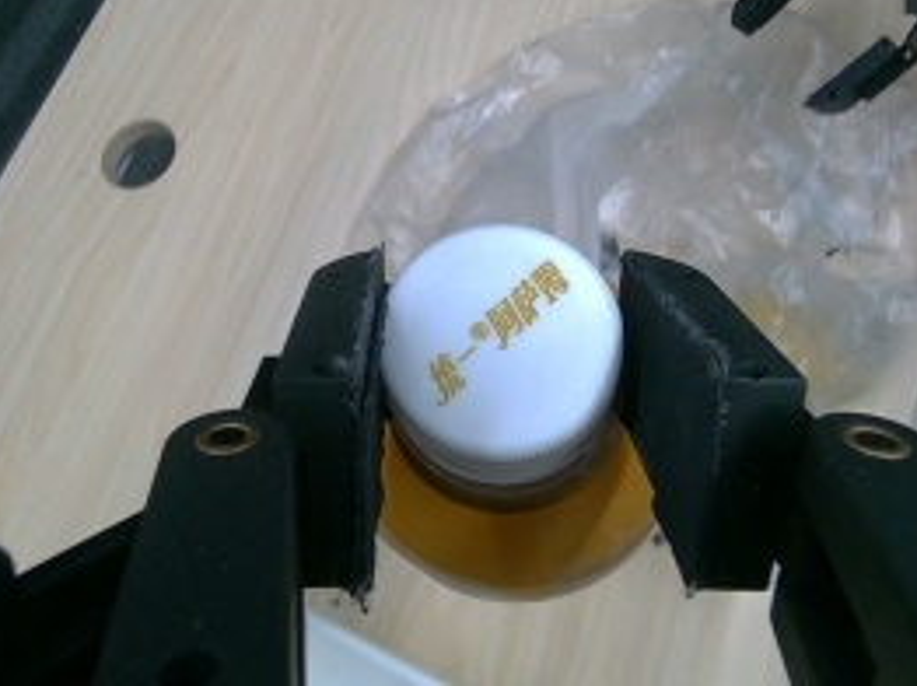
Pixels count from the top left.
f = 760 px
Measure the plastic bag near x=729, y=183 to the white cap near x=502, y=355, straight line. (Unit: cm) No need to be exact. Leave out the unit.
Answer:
33
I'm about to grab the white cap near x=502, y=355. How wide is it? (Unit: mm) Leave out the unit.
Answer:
28
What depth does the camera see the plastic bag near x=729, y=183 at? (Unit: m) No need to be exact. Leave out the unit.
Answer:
0.39
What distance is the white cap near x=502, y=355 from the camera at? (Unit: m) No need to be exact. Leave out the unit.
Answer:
0.09
